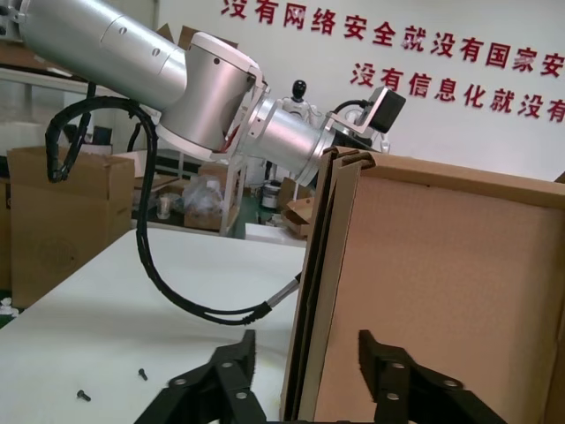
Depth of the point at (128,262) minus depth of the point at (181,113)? ~23.2 centimetres
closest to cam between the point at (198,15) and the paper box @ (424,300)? the paper box @ (424,300)
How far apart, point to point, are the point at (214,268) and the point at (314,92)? ~396.1 centimetres
